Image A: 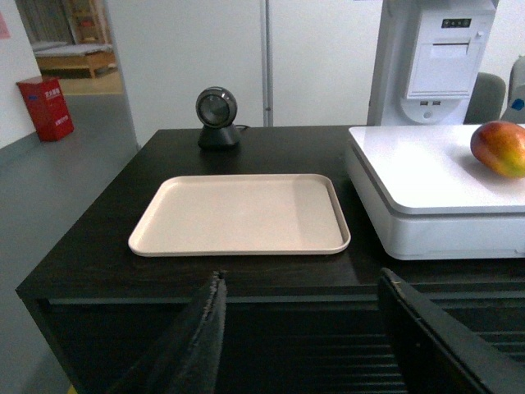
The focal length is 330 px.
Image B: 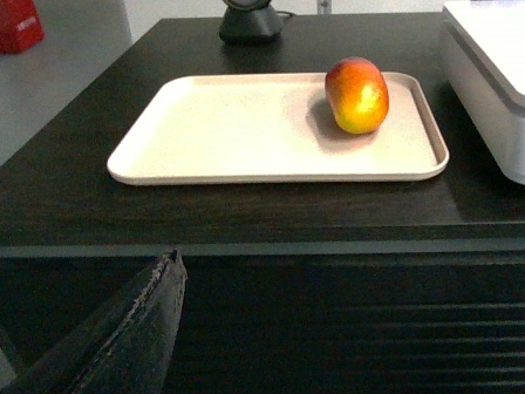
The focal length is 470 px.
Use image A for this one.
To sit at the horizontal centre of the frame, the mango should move left.
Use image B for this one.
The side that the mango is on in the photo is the right.
